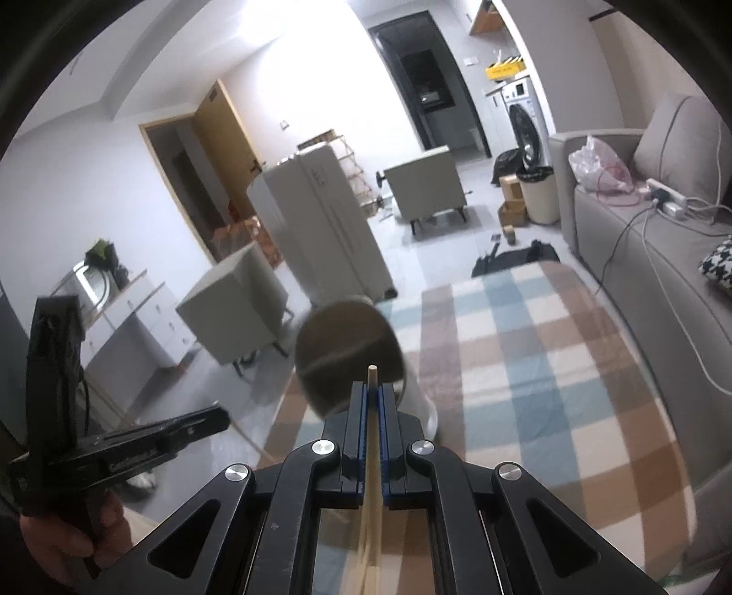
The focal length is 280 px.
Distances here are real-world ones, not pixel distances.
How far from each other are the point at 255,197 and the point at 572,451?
1.28 m

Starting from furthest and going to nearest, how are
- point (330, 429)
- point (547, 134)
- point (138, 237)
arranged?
point (138, 237) → point (547, 134) → point (330, 429)

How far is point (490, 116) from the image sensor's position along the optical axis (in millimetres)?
2376

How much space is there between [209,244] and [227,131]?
47.24 inches

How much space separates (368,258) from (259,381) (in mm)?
727

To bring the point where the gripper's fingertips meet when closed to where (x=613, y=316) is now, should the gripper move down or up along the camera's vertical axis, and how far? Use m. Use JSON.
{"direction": "up", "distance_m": 0.043}

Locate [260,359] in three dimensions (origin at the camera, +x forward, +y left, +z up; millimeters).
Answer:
(1333, 568, -207)

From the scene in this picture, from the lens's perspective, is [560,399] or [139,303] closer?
[560,399]

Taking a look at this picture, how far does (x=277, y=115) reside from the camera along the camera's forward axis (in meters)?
2.25

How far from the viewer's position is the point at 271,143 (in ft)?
8.03

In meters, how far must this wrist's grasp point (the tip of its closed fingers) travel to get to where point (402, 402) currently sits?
0.13

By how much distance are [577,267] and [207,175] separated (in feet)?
12.28

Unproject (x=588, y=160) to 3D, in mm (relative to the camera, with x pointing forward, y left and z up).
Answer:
(593, -692, 507)

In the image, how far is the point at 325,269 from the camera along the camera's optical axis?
3.441 feet

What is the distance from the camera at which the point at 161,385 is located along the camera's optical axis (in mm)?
1617

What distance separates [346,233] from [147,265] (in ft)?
6.04

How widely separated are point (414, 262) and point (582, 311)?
1193mm

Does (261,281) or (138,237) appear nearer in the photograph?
(261,281)

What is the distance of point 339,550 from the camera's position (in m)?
0.24

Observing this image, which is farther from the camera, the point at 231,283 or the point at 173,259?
the point at 173,259

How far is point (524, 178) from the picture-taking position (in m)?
1.17

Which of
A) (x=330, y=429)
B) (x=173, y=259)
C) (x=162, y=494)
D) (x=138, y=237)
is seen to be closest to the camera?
(x=330, y=429)

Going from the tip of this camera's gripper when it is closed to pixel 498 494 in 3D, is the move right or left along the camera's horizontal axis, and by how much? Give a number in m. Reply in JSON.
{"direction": "right", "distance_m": 0.033}

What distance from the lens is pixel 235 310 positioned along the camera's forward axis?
1.06 m

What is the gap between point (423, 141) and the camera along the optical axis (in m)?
2.55

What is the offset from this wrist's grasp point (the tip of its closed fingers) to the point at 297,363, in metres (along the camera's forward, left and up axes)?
(0.159, 0.080, -0.011)

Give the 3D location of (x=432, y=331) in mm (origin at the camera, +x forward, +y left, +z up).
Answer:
(477, -103, -22)
